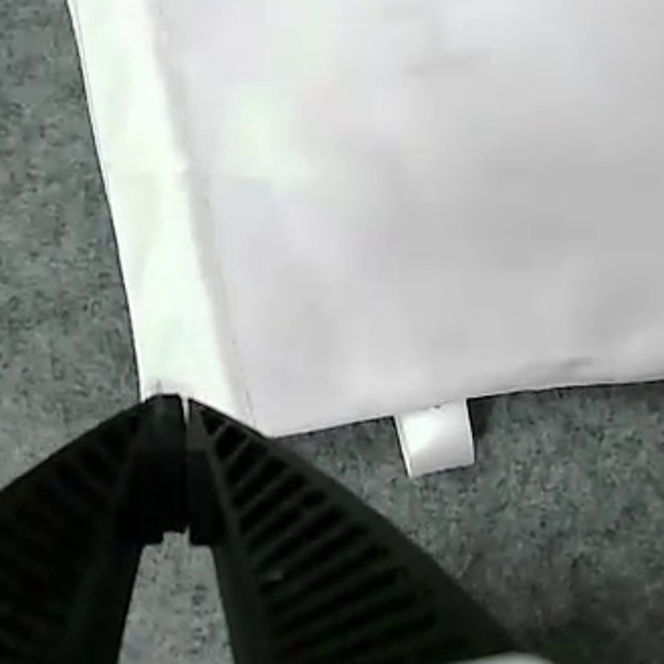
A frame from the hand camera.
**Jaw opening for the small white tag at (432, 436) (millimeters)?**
Maybe 15 mm.

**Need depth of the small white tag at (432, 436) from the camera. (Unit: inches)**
It's 7.4 in away.

